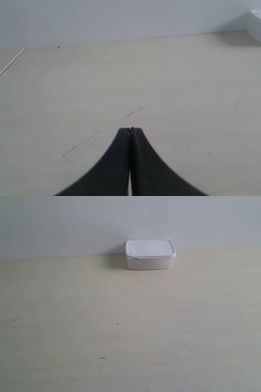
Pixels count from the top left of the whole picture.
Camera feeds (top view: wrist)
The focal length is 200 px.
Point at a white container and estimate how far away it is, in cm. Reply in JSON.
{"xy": [256, 25], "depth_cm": 56.9}
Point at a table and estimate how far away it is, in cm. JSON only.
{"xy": [122, 81], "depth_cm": 47.7}
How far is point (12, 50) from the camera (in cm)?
69.7
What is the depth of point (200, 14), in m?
0.622
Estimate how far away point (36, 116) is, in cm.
40.5
